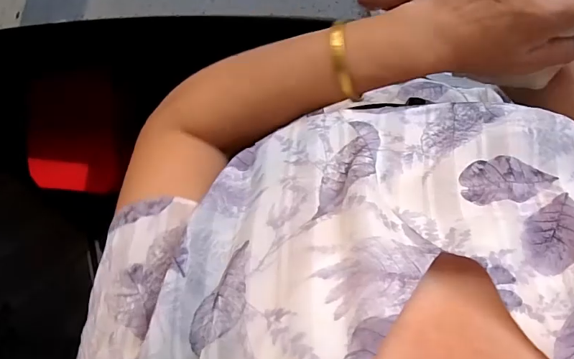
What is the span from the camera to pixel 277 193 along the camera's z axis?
235mm

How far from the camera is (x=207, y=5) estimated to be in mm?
480

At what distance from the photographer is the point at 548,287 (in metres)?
0.164

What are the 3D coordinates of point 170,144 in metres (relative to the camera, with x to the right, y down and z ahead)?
(-0.080, -0.023, 0.295)

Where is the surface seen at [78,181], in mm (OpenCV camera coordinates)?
(-491, 4, 953)

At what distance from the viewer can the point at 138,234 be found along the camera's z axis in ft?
0.800

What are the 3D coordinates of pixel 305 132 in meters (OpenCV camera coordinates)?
(0.011, -0.028, 0.264)

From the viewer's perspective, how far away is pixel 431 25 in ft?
0.866

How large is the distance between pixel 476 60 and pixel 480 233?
0.135 metres

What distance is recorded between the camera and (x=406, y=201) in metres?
0.213

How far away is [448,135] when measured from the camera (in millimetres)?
248

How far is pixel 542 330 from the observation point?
150 mm

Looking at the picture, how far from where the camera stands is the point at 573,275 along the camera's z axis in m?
0.162
